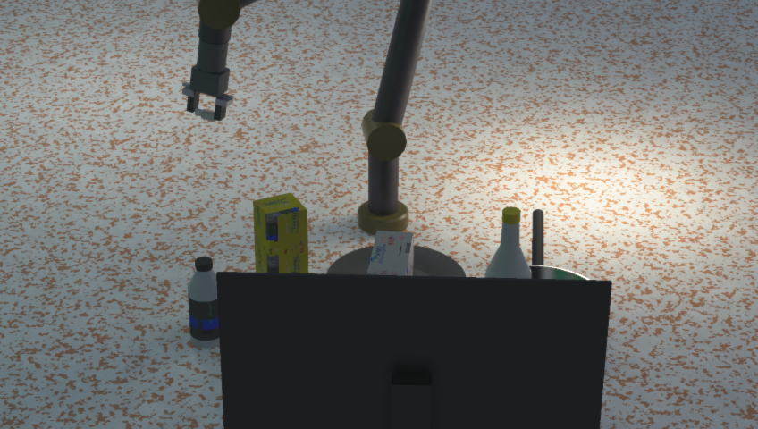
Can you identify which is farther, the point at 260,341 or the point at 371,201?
the point at 371,201

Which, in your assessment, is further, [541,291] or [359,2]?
[359,2]

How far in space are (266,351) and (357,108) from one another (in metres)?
1.52

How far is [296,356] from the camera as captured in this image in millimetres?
2237

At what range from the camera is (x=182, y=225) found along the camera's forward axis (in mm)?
3200

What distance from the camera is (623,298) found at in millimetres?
2967

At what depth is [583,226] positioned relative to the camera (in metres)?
3.21

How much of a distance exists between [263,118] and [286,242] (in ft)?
2.78

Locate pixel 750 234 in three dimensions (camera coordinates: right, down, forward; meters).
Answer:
(0.729, 0.039, 3.181)

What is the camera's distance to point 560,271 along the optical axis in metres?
2.97

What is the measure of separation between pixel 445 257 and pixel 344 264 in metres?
0.19

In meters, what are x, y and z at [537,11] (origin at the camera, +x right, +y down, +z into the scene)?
(0.415, -0.531, 4.237)

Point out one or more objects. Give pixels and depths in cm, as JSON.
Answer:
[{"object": "box", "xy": [281, 235], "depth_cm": 283.3}]

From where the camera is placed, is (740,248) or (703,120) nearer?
(740,248)

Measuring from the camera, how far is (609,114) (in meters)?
3.67

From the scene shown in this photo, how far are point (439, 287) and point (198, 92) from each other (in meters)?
1.01

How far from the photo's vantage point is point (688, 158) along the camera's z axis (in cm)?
347.5

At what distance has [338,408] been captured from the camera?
2276 mm
